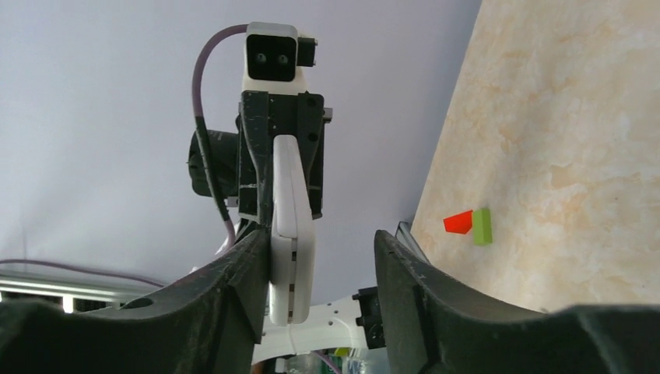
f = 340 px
Between the spot at pixel (360, 326) and the spot at pixel (410, 207), which is nearer the lens?
=> spot at pixel (360, 326)
Checking: how far is the spot at pixel (626, 133) from my camera right now? Measure in millimeters. Just the number.
=> 309
Compute the depth of the spot at pixel (342, 15) in camera coordinates. Measure in millimeters. Just the number.
=> 646
